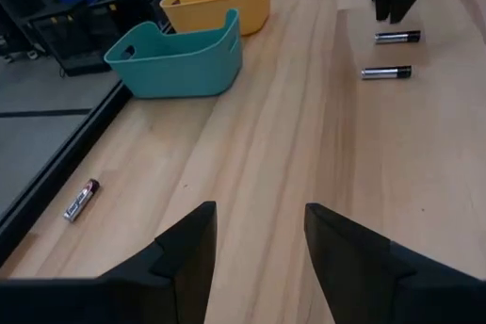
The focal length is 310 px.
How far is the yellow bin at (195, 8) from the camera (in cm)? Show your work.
True size ≈ 14.7 cm
Edge pixels: (165, 12), (268, 12)
Size in pixels = 268 - 165 = 103 px
Depth = focal length * true size / size in pixels = 310 * 14.7 / 103 = 44.2 cm
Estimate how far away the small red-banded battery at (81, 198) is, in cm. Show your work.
True size ≈ 4.2 cm
Edge pixels: (66, 219), (95, 181)
Size in pixels = sqrt((95 - 66)^2 + (219 - 181)^2) = 48 px
Depth = focal length * true size / size in pixels = 310 * 4.2 / 48 = 27.1 cm
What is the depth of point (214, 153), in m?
0.28
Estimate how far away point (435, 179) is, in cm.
20.6
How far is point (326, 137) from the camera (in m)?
0.26
